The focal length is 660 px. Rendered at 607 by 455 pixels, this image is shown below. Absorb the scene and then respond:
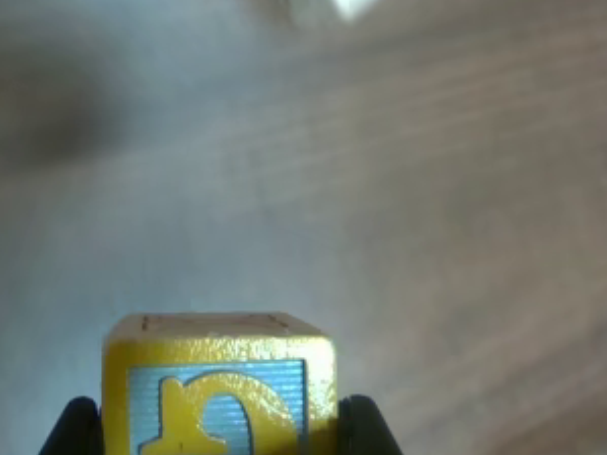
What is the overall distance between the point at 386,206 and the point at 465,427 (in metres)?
0.081

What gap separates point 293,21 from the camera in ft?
0.539

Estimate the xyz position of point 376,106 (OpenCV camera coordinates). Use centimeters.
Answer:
(1.9, -3.2, 17.9)

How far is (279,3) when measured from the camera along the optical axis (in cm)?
16.1

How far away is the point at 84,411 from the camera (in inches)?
3.16

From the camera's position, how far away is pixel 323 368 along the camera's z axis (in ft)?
0.261

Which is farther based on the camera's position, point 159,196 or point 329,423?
point 159,196

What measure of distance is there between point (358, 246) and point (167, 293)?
0.179 ft

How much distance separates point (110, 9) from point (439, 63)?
8.8cm

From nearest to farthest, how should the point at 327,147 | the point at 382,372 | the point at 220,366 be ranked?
the point at 220,366 < the point at 327,147 < the point at 382,372

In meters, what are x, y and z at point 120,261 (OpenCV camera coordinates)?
(-0.047, 0.009, 0.164)

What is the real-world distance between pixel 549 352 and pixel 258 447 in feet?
0.560

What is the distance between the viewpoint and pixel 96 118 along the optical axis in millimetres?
152

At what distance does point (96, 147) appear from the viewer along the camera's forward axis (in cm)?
15.4

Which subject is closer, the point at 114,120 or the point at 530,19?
the point at 114,120

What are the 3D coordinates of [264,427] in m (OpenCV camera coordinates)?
(-0.005, 0.023, 0.076)

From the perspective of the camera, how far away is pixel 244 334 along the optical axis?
7.8 centimetres

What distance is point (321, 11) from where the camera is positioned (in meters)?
0.148

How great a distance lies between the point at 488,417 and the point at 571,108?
0.099 metres

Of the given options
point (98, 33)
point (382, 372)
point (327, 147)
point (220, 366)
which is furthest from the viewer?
point (382, 372)

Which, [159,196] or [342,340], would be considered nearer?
[159,196]

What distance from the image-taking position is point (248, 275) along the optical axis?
0.178 m

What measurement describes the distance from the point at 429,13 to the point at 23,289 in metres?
0.126
